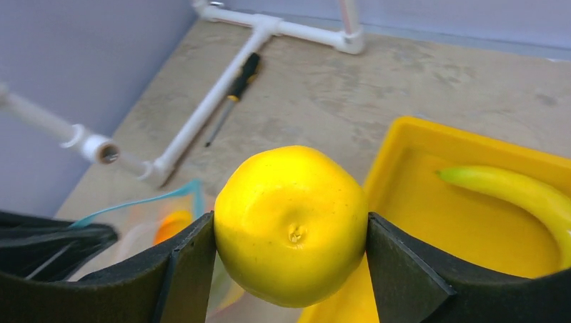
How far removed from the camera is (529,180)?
30.7 cm

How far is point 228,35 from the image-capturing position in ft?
2.200

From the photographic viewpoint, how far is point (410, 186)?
16.11 inches

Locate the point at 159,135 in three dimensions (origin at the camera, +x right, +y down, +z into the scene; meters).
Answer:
(-0.244, -0.051, 0.610)

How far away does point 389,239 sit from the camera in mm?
100

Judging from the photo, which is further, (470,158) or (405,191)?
(405,191)

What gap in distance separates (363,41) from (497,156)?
0.279 meters

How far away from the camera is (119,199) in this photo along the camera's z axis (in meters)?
0.574

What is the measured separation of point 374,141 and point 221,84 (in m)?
0.299

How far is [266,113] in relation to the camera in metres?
0.546

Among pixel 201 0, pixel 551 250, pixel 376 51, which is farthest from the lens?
pixel 201 0

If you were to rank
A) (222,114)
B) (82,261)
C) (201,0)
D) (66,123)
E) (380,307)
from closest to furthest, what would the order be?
(380,307) → (82,261) → (66,123) → (222,114) → (201,0)

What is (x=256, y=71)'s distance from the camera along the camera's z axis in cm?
58.1

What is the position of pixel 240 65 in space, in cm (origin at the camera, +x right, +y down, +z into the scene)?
(-8.4, -18.0, 58.4)

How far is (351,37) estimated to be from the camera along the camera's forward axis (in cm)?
49.6

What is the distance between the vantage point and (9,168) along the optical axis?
1.808ft

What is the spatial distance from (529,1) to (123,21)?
69.6 cm

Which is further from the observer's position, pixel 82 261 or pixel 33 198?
pixel 33 198

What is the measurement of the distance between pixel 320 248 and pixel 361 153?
0.361m

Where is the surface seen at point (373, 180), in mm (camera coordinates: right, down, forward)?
(105, 23, 367)

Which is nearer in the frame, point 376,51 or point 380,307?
point 380,307

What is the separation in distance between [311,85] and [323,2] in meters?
0.173

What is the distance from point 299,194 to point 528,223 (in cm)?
36.2
